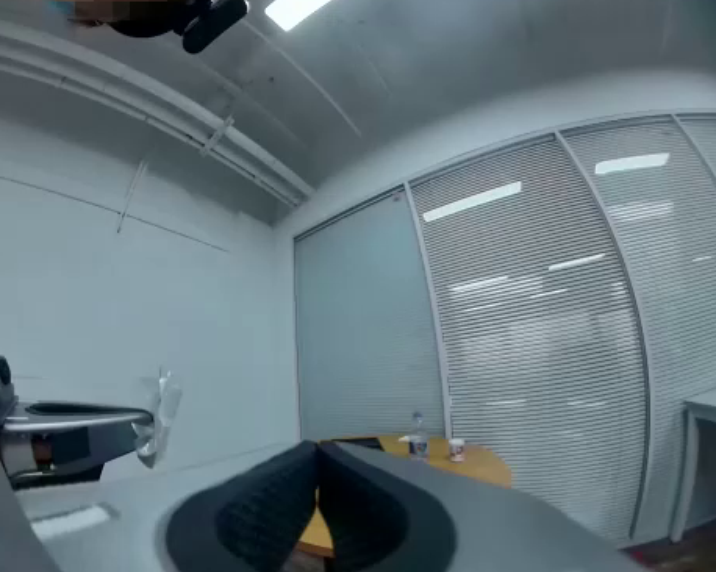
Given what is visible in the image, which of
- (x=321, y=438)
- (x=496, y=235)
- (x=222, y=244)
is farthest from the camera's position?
(x=222, y=244)

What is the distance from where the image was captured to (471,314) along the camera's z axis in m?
1.309

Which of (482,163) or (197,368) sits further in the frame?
(482,163)

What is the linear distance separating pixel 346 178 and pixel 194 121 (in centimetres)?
130.6

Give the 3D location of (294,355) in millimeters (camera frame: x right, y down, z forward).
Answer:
(-506, 559, 1797)

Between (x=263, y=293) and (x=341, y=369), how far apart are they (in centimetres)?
98.2

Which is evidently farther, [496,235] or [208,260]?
[208,260]

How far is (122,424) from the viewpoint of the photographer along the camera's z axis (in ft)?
0.294

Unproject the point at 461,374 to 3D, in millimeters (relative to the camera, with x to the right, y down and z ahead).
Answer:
(591, 472, 1230)

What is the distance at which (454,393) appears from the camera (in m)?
1.217

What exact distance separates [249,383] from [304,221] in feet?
5.040

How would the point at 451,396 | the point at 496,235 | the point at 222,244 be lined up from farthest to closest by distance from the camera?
the point at 222,244 → the point at 496,235 → the point at 451,396

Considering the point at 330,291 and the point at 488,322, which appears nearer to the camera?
the point at 488,322

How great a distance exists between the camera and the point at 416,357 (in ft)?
4.539

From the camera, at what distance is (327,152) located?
7.611 ft

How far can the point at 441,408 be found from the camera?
122.0 cm

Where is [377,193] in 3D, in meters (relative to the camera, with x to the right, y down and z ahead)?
(0.161, -0.726, 1.843)

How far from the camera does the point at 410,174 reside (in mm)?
1766

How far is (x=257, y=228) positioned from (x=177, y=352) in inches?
55.63

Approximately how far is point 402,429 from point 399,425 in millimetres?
27

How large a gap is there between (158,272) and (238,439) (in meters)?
1.284

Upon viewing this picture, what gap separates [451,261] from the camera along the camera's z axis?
1.452 meters

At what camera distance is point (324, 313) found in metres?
1.810
